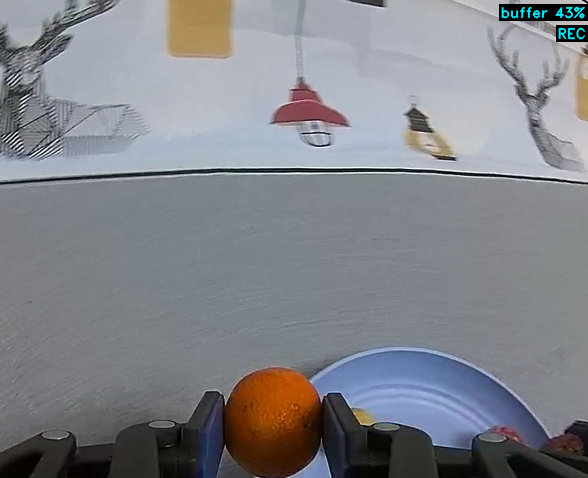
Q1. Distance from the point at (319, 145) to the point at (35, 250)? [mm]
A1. Approx. 258 millimetres

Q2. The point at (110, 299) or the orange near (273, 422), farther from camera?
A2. The point at (110, 299)

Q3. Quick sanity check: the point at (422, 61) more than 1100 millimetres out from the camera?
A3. No

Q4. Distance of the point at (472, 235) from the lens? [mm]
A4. Approx. 417 millimetres

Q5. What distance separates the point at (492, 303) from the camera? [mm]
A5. Approx. 363 millimetres

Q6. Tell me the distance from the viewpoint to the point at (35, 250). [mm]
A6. Approx. 272 millimetres

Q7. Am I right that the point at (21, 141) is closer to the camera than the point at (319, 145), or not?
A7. Yes

